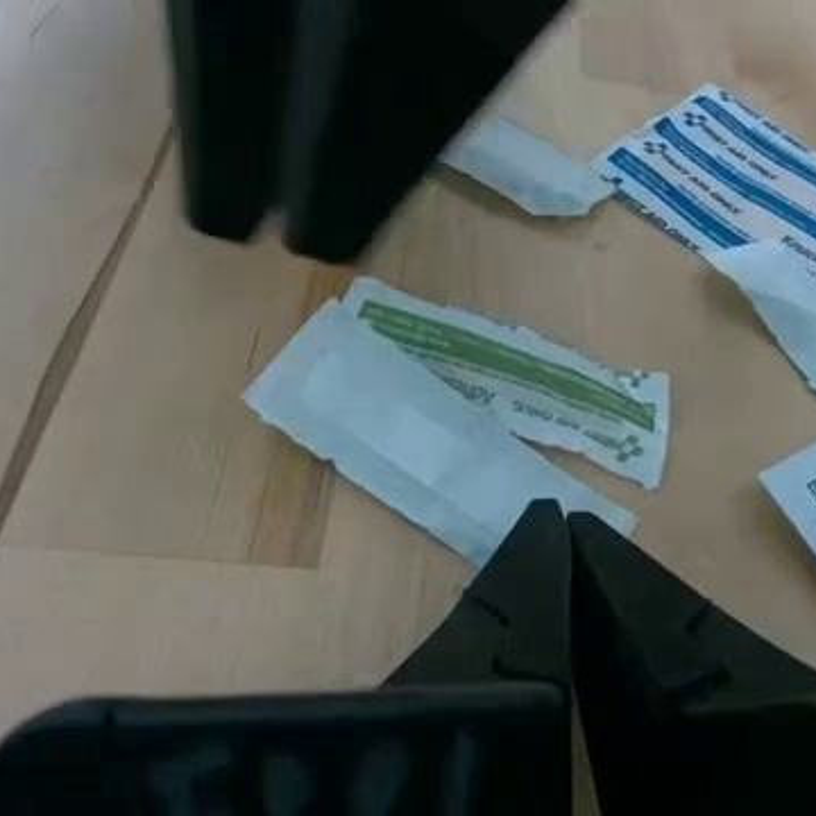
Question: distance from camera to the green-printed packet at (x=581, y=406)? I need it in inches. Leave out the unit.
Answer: 5

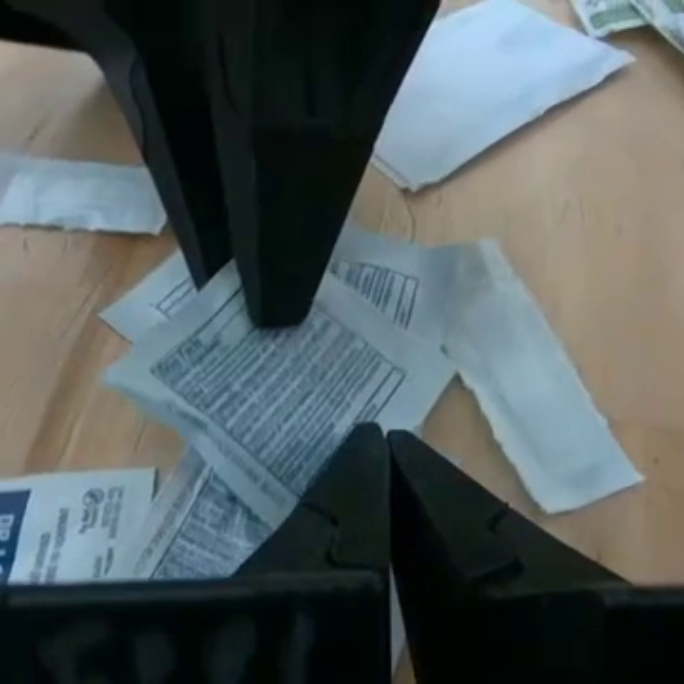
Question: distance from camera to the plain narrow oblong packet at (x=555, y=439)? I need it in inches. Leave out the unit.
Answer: 5

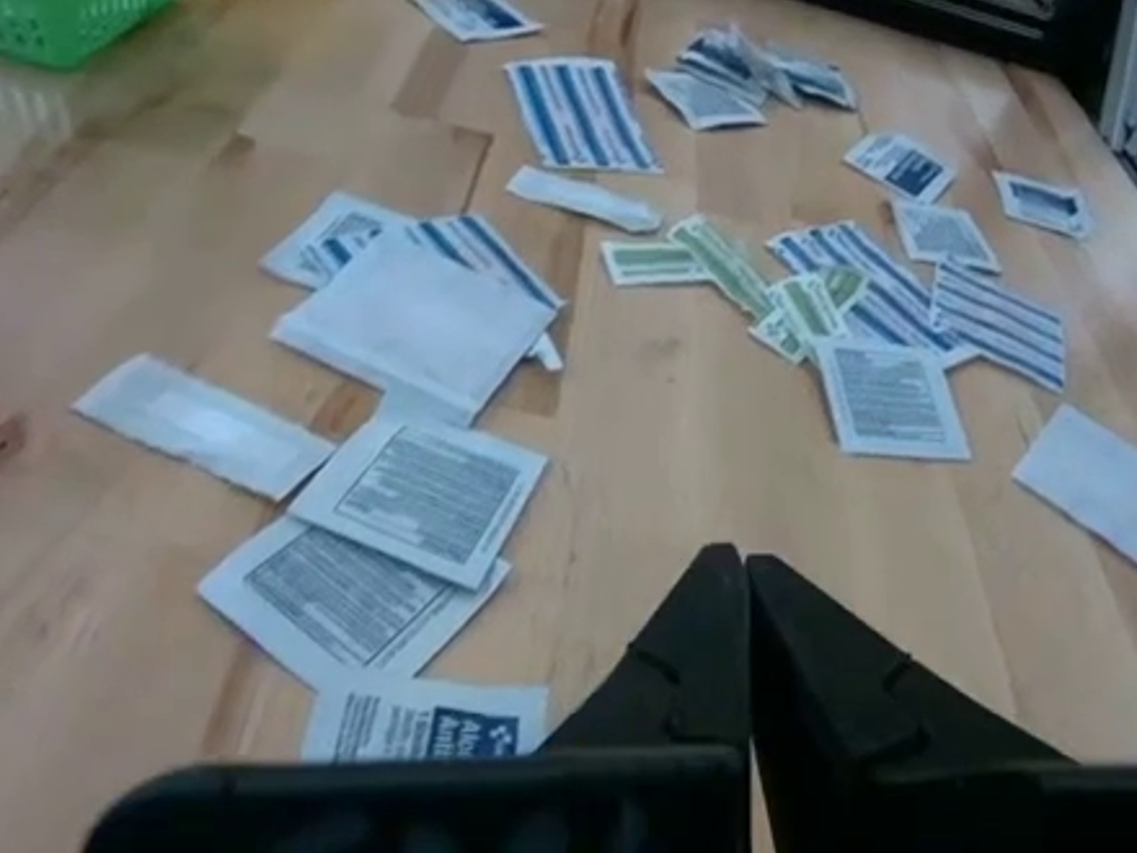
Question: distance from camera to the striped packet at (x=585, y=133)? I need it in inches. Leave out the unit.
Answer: 14

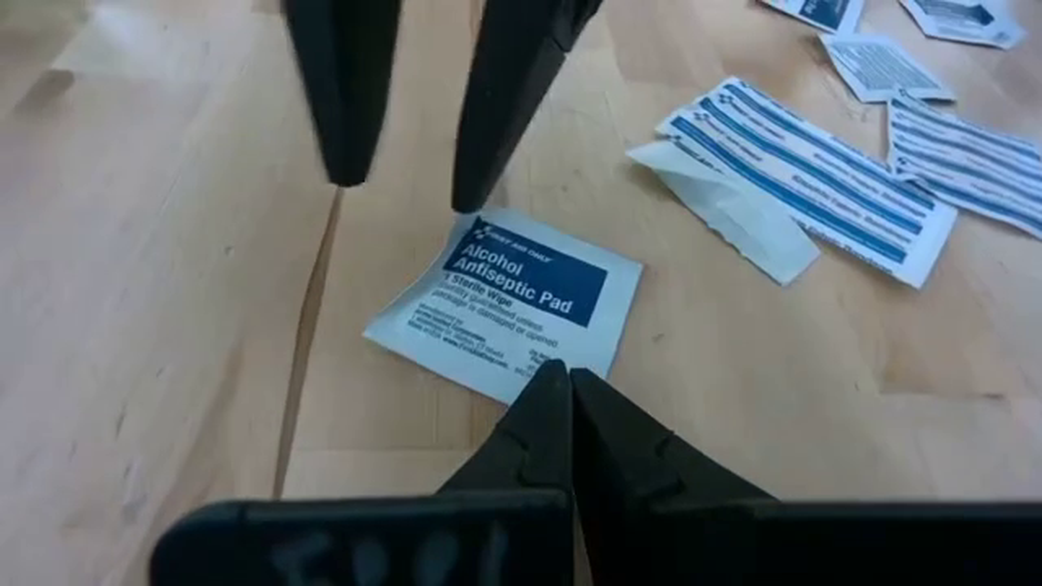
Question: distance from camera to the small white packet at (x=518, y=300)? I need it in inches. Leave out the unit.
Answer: 5

